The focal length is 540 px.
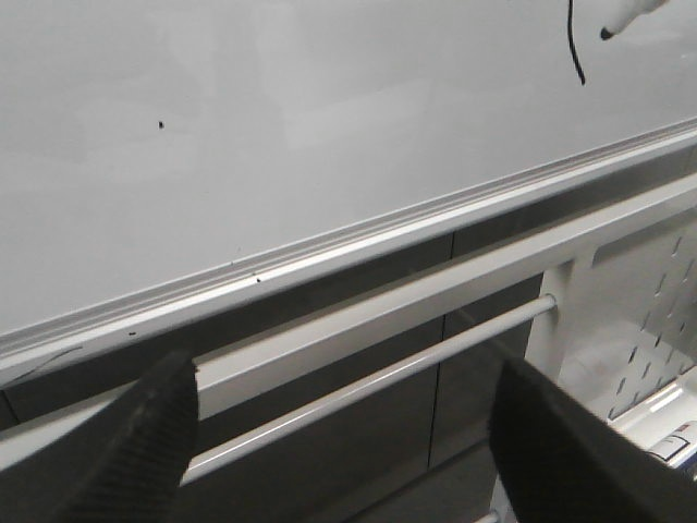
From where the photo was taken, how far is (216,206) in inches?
7.63

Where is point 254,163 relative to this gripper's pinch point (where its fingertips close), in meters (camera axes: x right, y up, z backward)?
(-0.034, 0.060, -0.076)

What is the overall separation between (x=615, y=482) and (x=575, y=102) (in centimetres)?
23.6

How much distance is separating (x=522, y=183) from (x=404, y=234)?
0.08 meters

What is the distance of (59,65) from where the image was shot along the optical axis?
146 mm

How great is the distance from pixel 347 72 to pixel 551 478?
0.490 ft

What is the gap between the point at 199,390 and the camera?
229 mm

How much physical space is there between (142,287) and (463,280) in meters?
0.17

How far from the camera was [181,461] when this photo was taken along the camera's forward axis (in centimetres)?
10.4

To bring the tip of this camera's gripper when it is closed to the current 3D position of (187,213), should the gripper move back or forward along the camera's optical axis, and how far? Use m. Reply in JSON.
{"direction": "forward", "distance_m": 0.073}

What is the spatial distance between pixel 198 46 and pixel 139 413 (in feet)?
0.38

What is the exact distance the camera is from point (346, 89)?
198mm

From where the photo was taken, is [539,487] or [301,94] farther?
[301,94]

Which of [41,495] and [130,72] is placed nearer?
[41,495]

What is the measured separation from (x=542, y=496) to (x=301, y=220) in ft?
0.48

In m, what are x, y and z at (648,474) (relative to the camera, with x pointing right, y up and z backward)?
(0.041, -0.032, -0.074)

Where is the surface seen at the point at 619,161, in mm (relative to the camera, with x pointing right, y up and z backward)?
(155, 45, -311)

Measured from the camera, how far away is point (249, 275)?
0.711 feet

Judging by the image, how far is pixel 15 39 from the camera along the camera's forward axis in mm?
138

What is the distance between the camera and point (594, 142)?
0.30 metres

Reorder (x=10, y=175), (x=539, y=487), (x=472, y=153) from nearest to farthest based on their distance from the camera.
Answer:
1. (x=539, y=487)
2. (x=10, y=175)
3. (x=472, y=153)

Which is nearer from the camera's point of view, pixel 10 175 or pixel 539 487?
pixel 539 487

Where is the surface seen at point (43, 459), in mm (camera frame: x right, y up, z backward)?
(-41, -30, -73)

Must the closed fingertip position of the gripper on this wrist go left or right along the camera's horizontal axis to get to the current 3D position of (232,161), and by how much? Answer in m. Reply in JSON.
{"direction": "left", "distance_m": 0.040}

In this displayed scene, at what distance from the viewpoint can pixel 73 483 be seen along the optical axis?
0.07 meters

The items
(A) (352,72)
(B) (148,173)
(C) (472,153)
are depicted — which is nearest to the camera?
(B) (148,173)

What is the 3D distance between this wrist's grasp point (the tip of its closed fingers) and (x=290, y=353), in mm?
140
